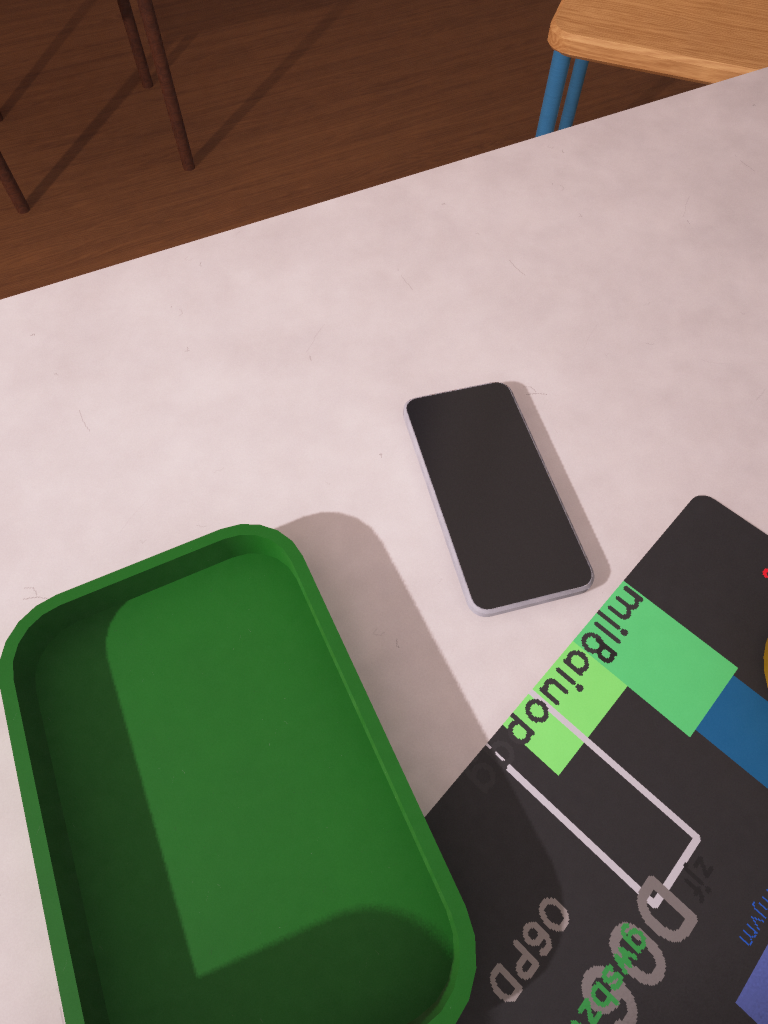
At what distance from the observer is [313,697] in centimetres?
32.3

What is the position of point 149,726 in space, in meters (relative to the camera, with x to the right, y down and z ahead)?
(-0.115, 0.105, 0.316)

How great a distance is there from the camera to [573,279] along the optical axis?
0.476 meters

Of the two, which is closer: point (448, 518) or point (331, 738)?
point (331, 738)

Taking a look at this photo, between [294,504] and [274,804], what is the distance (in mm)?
162

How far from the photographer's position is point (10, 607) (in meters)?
0.349

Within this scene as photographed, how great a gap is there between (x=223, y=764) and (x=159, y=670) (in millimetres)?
59

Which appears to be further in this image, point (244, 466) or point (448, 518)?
point (244, 466)

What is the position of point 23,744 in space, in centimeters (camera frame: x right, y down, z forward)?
(-16.1, 10.4, 29.0)

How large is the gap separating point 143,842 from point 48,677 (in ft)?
0.316

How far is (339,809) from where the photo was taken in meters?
0.299

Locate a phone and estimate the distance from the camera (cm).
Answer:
(495, 500), 37.4 cm

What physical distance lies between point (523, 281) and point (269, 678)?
33.4cm

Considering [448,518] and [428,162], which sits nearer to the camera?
[448,518]

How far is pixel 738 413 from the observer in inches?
16.41

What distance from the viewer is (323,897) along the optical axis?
11.09 inches

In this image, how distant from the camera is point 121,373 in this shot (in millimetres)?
429

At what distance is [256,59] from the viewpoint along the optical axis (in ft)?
5.763
